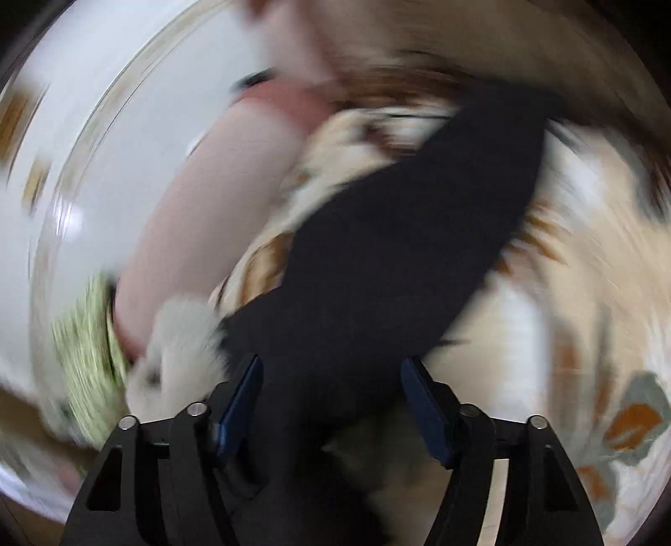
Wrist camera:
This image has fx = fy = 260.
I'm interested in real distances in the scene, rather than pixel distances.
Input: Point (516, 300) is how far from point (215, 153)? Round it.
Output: Around 54 centimetres.
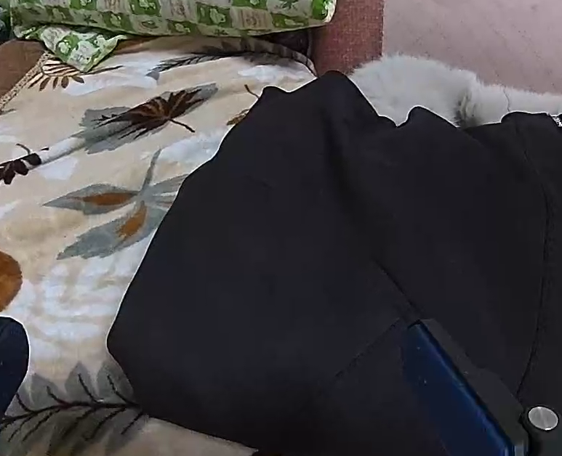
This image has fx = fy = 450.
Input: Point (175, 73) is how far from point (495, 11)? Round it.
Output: Around 45 centimetres.
